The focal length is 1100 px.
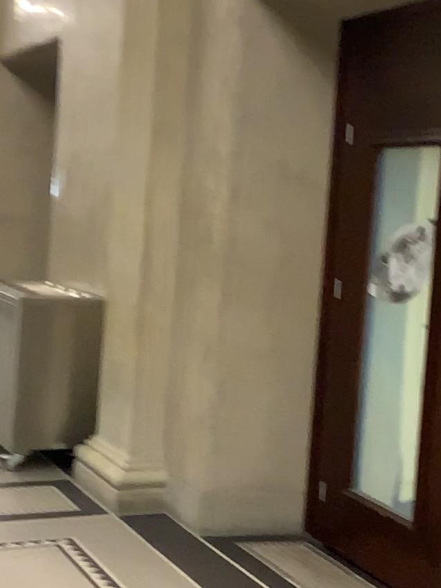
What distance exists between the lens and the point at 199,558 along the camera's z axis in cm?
502

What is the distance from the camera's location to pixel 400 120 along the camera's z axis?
4892mm

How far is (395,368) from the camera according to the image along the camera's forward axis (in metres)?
4.91

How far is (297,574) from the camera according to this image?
16.0 ft

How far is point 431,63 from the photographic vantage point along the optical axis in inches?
185

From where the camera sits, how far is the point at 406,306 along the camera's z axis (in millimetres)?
4859
